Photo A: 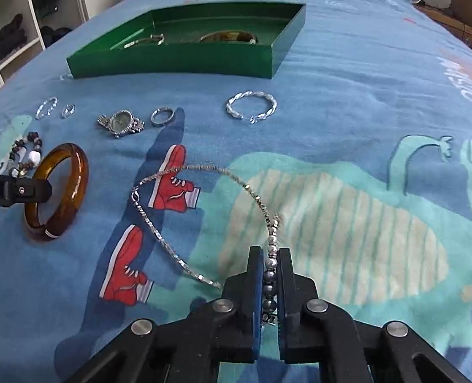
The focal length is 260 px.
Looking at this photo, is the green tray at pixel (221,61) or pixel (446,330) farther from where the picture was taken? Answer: Between the green tray at pixel (221,61) and pixel (446,330), the greater distance from the camera belongs to the green tray at pixel (221,61).
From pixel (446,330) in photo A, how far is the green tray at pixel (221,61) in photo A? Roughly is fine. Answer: As the crow flies, pixel (446,330) in photo A to the green tray at pixel (221,61) in photo A is 11 inches.
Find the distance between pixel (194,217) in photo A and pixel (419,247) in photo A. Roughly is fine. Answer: Pixel (194,217) in photo A and pixel (419,247) in photo A are 5 inches apart.
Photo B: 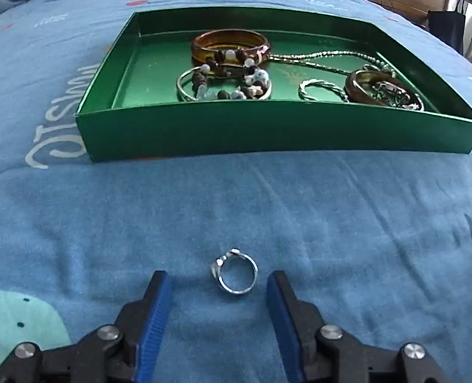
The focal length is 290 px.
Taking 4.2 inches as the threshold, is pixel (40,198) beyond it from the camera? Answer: yes
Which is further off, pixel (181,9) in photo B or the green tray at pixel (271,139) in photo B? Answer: Between pixel (181,9) in photo B and the green tray at pixel (271,139) in photo B, the one lying at greater depth is pixel (181,9) in photo B.
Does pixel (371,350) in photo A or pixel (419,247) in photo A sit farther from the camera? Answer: In terms of distance to the camera, between pixel (371,350) in photo A and pixel (419,247) in photo A the larger belongs to pixel (419,247) in photo A.
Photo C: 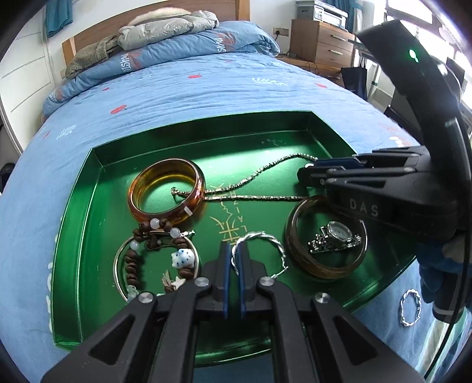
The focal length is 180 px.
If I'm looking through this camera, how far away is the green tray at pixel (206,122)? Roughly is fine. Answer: The photo places the green tray at pixel (206,122) at a depth of 8 inches.
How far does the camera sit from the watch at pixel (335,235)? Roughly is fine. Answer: The estimated depth of the watch at pixel (335,235) from the camera is 4 inches.
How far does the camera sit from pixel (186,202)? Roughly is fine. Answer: Pixel (186,202) sits 5 inches from the camera.
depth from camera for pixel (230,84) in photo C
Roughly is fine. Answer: The z-distance from the camera to pixel (230,84) in photo C is 15 inches.
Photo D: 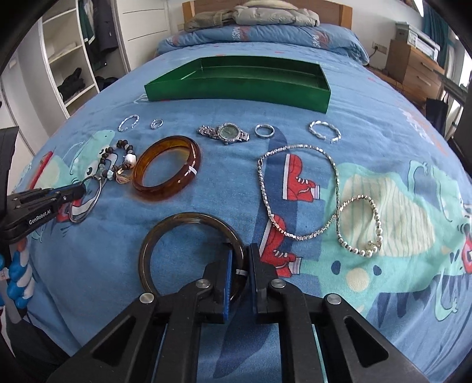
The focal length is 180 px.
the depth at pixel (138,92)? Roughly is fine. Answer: Relative to the camera, pixel (138,92) sits at a depth of 13 inches.
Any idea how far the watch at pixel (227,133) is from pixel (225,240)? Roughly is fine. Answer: The watch at pixel (227,133) and pixel (225,240) sit about 4 inches from each other.
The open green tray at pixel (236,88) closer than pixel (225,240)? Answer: no
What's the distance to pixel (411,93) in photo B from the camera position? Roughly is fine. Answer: The camera sees pixel (411,93) in photo B at a depth of 9 inches.
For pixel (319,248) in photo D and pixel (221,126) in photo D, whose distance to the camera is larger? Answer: In terms of distance to the camera, between pixel (319,248) in photo D and pixel (221,126) in photo D the larger belongs to pixel (221,126) in photo D.
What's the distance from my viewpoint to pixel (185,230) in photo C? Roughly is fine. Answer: Measured from the camera, pixel (185,230) in photo C is 6 inches away.
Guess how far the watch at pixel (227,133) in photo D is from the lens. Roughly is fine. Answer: The distance from the camera to the watch at pixel (227,133) in photo D is 7 inches.
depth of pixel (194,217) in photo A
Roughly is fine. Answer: Measured from the camera, pixel (194,217) in photo A is 6 inches away.
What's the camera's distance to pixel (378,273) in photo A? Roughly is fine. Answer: The z-distance from the camera to pixel (378,273) in photo A is 4 inches.
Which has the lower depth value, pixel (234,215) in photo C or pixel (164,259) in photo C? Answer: Of pixel (234,215) in photo C and pixel (164,259) in photo C, nearest the camera position is pixel (164,259) in photo C.
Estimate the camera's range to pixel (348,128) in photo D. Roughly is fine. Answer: Seen from the camera, pixel (348,128) in photo D lies at a depth of 7 inches.
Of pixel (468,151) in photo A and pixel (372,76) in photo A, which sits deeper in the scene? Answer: In terms of distance to the camera, between pixel (468,151) in photo A and pixel (372,76) in photo A the larger belongs to pixel (372,76) in photo A.
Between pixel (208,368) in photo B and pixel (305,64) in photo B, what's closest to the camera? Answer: Looking at pixel (208,368) in photo B and pixel (305,64) in photo B, what sits nearer the lens is pixel (208,368) in photo B.
